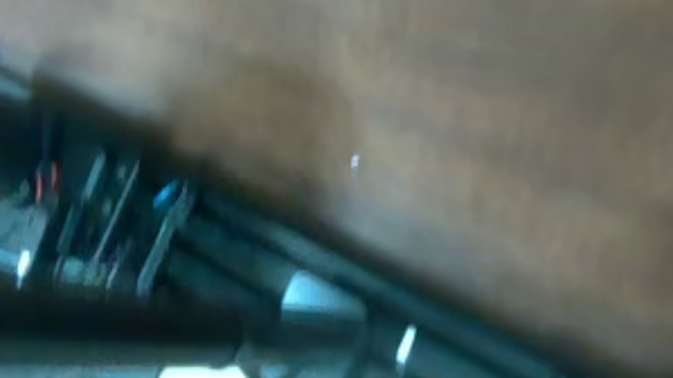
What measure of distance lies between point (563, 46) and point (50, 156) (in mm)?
303

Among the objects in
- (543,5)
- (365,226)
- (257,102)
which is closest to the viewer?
(543,5)

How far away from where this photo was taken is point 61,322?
22.3cm

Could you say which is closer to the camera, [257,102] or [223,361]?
[223,361]

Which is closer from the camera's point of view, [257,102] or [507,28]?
[507,28]

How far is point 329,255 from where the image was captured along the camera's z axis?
0.339m

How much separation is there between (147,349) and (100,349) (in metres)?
0.016

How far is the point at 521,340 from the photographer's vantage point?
29.0 cm

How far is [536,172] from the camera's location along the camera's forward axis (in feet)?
0.988

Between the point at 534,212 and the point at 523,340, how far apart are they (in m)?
0.053

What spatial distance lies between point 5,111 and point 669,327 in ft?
1.198

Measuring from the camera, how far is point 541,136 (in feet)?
0.997

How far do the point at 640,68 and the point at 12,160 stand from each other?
0.340 meters

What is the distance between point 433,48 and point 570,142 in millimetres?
89

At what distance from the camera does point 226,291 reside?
1.211ft

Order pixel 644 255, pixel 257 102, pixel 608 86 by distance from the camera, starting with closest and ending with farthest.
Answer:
pixel 644 255 → pixel 608 86 → pixel 257 102

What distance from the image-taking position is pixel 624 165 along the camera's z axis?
27.9 cm

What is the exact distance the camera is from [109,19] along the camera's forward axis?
0.514 meters

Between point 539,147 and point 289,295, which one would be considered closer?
point 539,147

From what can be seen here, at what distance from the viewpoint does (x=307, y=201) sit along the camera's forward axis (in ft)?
1.231

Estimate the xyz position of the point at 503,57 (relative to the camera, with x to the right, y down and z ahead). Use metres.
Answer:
(0.076, -0.060, 0.323)

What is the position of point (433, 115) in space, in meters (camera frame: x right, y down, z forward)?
(0.046, -0.034, 0.340)

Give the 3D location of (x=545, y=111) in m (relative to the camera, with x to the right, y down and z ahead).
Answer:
(0.091, -0.033, 0.305)
